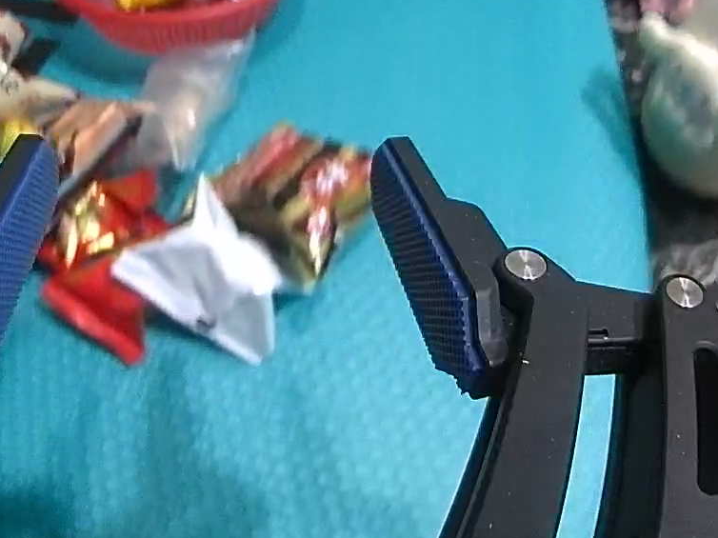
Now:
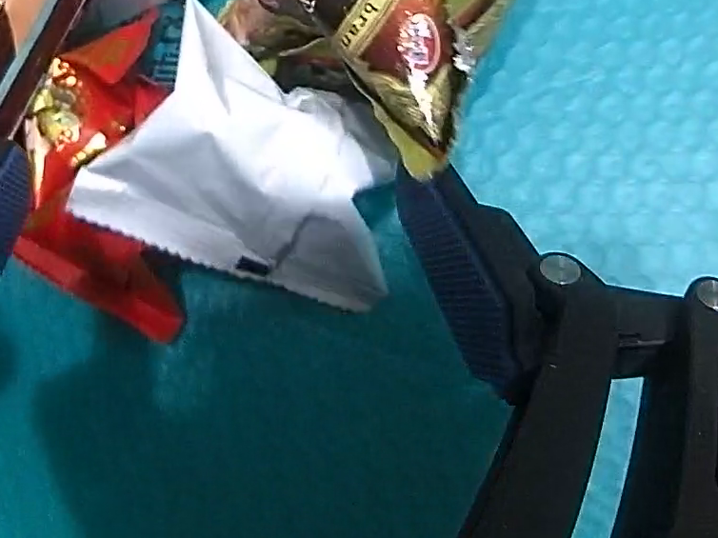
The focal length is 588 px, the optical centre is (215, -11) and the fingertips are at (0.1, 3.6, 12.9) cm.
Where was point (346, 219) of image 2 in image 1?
[263, 303]
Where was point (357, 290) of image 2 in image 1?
[258, 345]
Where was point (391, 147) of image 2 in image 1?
[295, 271]
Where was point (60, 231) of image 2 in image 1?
[84, 286]
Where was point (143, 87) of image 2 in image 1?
[149, 213]
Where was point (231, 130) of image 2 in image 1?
[220, 247]
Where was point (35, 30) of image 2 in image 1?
[87, 165]
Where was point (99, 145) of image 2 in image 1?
[109, 241]
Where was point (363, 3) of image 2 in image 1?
[296, 200]
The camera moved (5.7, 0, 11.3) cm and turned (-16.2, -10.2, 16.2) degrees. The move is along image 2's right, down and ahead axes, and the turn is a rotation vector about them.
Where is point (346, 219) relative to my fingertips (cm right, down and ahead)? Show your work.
In image 1: (263, 303)
Lens distortion: too large to triangulate
Depth ≈ 11.4 cm
Right of the camera ≈ 2.7 cm
Down from the camera ≈ 4.8 cm
Offset = (right, down, depth) − fingertips = (2.7, 4.8, 11.4) − (0.1, 3.6, 12.9) = (2.6, 1.2, -1.5) cm
Between the fingers? maybe
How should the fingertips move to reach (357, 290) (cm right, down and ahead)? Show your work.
In image 1: (258, 345)
Lens distortion: too large to triangulate
Depth ≈ 12.3 cm
Right of the camera ≈ 3.4 cm
Down from the camera ≈ 7.1 cm
Offset = (right, down, depth) − fingertips = (3.4, 7.1, 12.3) − (0.1, 3.6, 12.9) = (3.3, 3.5, -0.6) cm
Between the fingers? no
